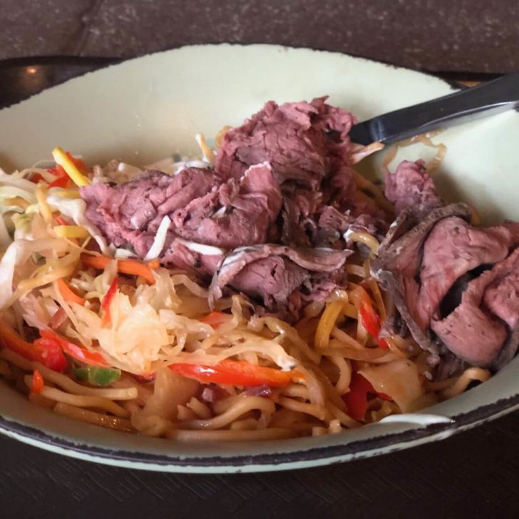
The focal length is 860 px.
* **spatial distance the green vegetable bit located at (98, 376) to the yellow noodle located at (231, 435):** 2.2 inches
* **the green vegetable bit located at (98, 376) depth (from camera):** 12.6 inches
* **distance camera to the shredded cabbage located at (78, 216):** 13.7 inches
